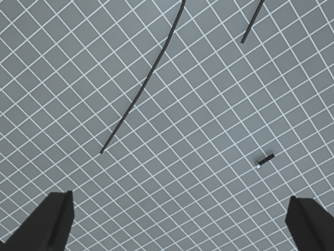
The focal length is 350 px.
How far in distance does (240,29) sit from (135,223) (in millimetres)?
259

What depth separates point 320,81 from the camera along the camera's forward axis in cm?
35.4

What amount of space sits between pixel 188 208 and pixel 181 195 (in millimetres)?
22

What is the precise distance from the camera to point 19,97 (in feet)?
1.186

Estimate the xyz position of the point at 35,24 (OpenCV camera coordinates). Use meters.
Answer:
(-0.123, -0.094, 0.328)

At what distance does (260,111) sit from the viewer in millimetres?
369

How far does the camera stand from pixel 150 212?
430 mm

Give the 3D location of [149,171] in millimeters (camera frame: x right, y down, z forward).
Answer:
(-19, 52, 403)

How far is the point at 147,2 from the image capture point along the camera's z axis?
0.319 m

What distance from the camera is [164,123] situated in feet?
1.231

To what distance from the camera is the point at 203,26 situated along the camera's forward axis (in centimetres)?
32.9

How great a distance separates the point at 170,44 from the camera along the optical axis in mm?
336

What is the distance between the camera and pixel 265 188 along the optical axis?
414 millimetres

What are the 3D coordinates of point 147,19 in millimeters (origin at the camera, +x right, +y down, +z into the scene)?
(-18, -98, 326)
